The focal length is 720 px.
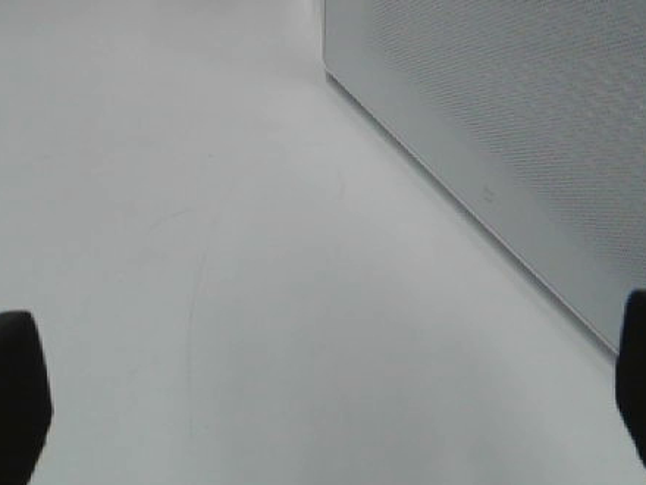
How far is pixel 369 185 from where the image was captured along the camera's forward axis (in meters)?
0.48

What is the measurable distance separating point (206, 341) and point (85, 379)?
65mm

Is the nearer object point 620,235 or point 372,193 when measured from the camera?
point 620,235

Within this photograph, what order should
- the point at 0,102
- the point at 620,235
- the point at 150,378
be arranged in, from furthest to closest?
the point at 0,102, the point at 150,378, the point at 620,235

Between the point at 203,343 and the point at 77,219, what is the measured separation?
0.12 meters

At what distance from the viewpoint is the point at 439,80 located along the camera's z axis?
421 mm

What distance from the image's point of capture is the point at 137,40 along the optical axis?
57.6 centimetres

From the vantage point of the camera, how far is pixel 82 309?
1.389 feet

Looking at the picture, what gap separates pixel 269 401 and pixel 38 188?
0.22 metres

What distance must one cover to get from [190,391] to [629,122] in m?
0.26

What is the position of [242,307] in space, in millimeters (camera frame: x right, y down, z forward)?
(-46, 38, 425)

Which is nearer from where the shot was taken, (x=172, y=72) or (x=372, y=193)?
(x=372, y=193)

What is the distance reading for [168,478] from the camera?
1.201ft

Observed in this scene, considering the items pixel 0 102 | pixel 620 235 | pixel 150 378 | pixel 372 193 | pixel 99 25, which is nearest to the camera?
pixel 620 235

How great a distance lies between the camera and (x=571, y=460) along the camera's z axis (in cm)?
37.2

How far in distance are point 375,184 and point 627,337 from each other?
368 mm

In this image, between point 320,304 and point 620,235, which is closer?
point 620,235

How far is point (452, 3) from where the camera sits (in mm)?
379

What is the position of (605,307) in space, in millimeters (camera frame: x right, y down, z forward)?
(151, 35, 389)

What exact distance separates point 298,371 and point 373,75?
0.20 meters

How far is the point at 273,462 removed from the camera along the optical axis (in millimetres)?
371

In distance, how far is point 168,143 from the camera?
0.51 m

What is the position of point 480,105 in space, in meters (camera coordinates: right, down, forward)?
(0.088, -0.077, 0.398)
